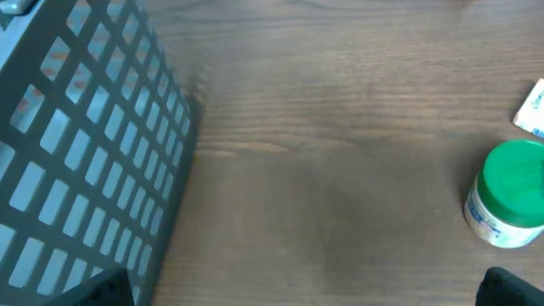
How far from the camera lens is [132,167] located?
0.335 metres

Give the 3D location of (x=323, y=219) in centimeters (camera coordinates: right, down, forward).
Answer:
(5.2, 6.6, 40.4)

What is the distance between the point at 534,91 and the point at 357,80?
18.7 centimetres

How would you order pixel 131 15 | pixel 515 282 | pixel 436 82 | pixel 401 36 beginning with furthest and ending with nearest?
1. pixel 401 36
2. pixel 436 82
3. pixel 131 15
4. pixel 515 282

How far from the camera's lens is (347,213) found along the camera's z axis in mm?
401

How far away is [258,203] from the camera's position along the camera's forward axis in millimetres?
429

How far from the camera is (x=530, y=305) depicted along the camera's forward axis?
72 mm

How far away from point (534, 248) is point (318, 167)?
0.217 metres

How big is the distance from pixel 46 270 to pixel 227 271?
0.183 metres

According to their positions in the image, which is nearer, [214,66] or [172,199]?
[172,199]

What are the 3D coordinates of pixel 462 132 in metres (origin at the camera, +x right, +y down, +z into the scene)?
(0.202, -0.022, 0.413)

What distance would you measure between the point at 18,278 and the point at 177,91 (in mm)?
229

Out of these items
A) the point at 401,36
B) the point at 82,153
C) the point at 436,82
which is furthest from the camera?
the point at 401,36

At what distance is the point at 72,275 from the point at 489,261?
1.092 ft

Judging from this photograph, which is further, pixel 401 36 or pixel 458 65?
pixel 401 36

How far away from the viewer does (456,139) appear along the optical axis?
411mm

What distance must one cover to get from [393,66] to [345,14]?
112 millimetres

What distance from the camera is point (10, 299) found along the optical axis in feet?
0.737

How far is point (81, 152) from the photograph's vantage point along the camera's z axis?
273mm

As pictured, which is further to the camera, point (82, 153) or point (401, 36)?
point (401, 36)

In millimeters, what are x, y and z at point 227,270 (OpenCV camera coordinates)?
(-43, 115, 402)

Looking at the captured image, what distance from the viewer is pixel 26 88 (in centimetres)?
21.7

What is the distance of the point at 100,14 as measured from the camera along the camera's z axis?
0.277 m
